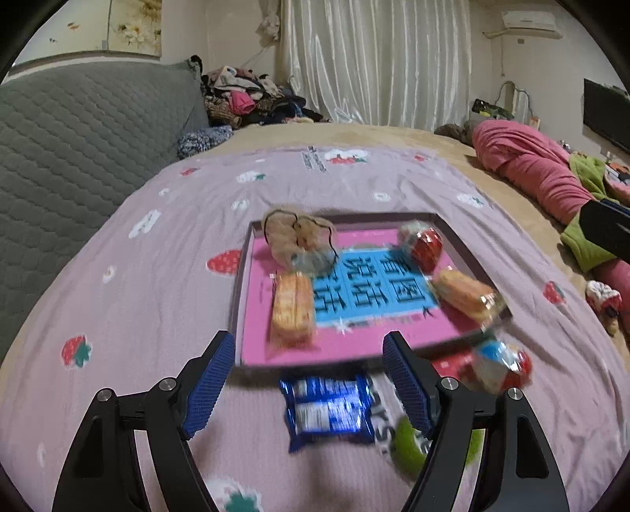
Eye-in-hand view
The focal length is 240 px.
Is the blue snack pack at x=329, y=410 more in the foreground than the shallow tray at x=240, y=299? Yes
is the beige scrunchie at x=299, y=240 further away than 30 inches from cam No
Is the spot at pixel x=377, y=427 or is the red wrapped egg at x=425, y=243 the farther one from the camera? Tell me briefly. The red wrapped egg at x=425, y=243 is further away.
Determine whether the spot at pixel x=187, y=199 is positioned at a distance of less than 30 inches from the camera. Yes
How far is the spot at pixel x=263, y=324 from me, looking through this camera (inches)? Round it. Tell me briefly. I'd estimate 10 inches.
From this vantage point, how far off is the spot at pixel x=343, y=332 (inches)? Round it. Tell me briefly. It's roughly 9 inches from the lens.
